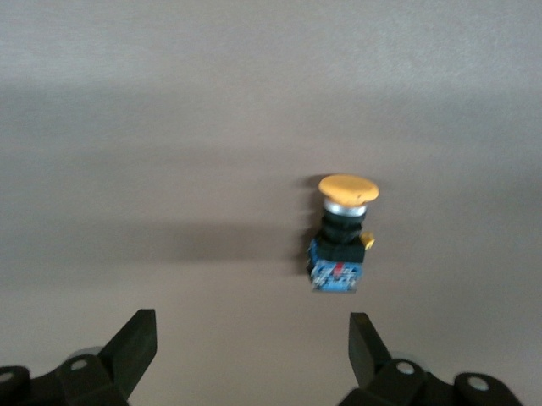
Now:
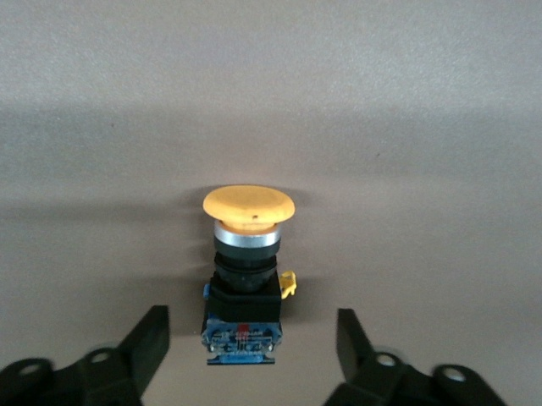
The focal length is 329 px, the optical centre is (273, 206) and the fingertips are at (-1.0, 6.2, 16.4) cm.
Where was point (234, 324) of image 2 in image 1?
[334, 263]
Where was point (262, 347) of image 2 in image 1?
[350, 279]
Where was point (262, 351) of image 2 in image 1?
[349, 282]
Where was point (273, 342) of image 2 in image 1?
[357, 276]
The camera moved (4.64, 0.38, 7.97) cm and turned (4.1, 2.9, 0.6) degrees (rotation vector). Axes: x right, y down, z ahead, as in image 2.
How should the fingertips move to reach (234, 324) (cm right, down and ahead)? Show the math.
Same point in image 1: (334, 263)
Lens distortion: small
With the camera's turn undone = (334, 263) rotated by (-4.1, -2.9, -0.6) degrees = (318, 286)
Parallax in x = 318 - 234 = 84 px
Pixels from centre = 318 - 273 = 45 px
Depth = (focal length * move right - pixels from centre * move ahead) / parallax = (329 * 4.64 - 45 * 7.97) / 84 = (1526.56 - 358.65) / 84 = 1167.91 / 84 = 13.9 cm
Right of the camera = (x - centre x) * depth / focal length = (234 - 273) * 13.9 / 329 = -1.6 cm
Down from the camera = (y - centre y) * depth / focal length = (324 - 206) * 13.9 / 329 = 5.0 cm
From the fingertips = (right, down, depth) - fingertips = (-1.6, 5.0, 13.9) - (-1.0, 6.2, 16.4) = (-0.6, -1.2, -2.5) cm
Between the fingers? maybe
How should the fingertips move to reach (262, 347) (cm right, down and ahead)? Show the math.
Same point in image 1: (350, 279)
Lens distortion: small
With the camera's turn undone = (350, 279) rotated by (-4.1, -2.9, -0.6) degrees = (335, 302)
Parallax in x = 335 - 262 = 73 px
Pixels from centre = 335 - 273 = 62 px
Depth = (focal length * move right - pixels from centre * move ahead) / parallax = (329 * 4.64 - 62 * 7.97) / 73 = (1526.56 - 494.14) / 73 = 1032.42 / 73 = 14.1 cm
Right of the camera = (x - centre x) * depth / focal length = (262 - 273) * 14.1 / 329 = -0.5 cm
Down from the camera = (y - centre y) * depth / focal length = (347 - 206) * 14.1 / 329 = 6.0 cm
From the fingertips = (right, down, depth) - fingertips = (-0.5, 6.0, 14.1) - (-1.0, 6.2, 16.4) = (0.5, -0.2, -2.3) cm
Between the fingers? yes
